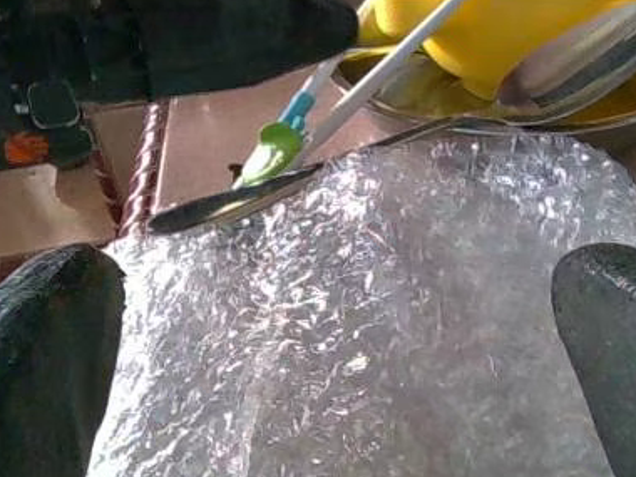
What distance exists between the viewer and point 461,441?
0.13 meters

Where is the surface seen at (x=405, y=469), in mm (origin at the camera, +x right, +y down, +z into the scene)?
(17, 45, 131)

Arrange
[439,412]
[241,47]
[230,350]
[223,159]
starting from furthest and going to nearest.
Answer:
[223,159]
[241,47]
[230,350]
[439,412]

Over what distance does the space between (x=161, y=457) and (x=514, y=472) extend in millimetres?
76

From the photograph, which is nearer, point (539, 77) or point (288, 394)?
point (288, 394)

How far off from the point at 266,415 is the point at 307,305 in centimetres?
3.6

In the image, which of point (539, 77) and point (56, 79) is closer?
point (56, 79)

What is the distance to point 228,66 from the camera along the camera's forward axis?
0.655 feet

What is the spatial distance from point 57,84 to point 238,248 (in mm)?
71

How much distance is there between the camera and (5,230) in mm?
486

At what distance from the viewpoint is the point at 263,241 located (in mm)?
210

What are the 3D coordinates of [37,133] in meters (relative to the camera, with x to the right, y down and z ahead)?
(-0.074, -0.028, 0.175)

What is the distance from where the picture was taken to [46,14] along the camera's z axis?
171 mm

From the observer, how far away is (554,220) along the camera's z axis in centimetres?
18.7

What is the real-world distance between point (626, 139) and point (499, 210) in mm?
77

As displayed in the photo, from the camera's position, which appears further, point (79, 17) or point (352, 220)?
point (352, 220)

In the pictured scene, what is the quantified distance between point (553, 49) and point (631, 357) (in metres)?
0.18

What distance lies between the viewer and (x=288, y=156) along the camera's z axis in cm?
24.6

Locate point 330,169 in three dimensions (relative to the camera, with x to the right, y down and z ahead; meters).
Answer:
(0.004, -0.023, 0.230)

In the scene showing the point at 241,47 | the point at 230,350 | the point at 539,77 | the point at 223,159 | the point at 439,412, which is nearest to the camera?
the point at 439,412

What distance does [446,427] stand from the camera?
0.446ft

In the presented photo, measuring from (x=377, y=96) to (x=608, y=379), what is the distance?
20.3 centimetres

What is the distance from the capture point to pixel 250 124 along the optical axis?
32.4cm
